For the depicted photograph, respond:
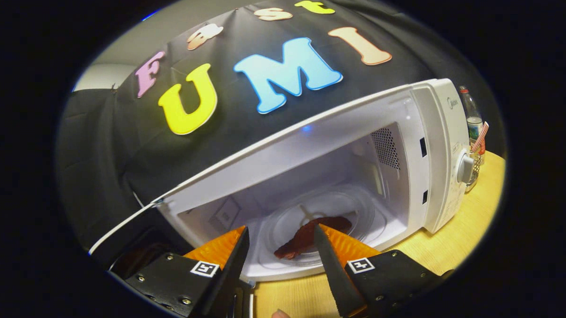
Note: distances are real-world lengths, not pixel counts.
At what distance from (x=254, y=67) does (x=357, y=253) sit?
65.1cm

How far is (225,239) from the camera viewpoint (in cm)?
11.1

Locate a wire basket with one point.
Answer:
[475,167]

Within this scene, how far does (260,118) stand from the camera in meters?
0.514

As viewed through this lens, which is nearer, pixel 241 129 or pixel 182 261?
pixel 182 261

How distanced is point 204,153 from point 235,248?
52.4 cm

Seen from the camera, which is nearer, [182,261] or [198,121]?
[182,261]

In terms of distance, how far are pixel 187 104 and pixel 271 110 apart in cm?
36.4

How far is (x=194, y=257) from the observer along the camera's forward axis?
0.238 ft

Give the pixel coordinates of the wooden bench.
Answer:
(465,236)

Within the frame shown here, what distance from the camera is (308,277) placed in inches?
6.68

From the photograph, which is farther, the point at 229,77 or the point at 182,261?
the point at 229,77

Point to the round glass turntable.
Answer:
(352, 208)

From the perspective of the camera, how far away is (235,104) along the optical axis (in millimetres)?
511

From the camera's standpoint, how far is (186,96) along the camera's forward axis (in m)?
0.513

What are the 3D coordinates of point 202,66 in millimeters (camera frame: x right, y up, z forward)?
(-350, 478, 496)

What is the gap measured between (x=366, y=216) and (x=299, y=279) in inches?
6.53

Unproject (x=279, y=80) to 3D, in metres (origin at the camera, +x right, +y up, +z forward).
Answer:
(-0.012, 0.322, 0.488)

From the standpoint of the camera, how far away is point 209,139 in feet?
1.745

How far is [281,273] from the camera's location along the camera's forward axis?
0.174 m
